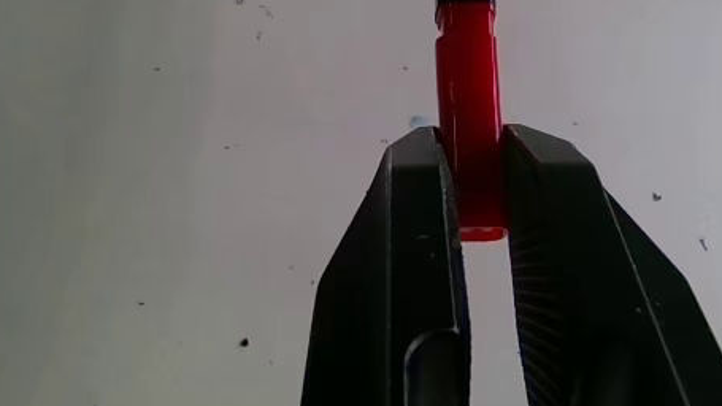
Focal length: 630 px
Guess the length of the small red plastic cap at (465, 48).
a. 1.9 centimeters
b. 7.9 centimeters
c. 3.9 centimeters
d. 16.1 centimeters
c.
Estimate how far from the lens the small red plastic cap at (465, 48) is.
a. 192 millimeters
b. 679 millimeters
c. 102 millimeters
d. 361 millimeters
c.
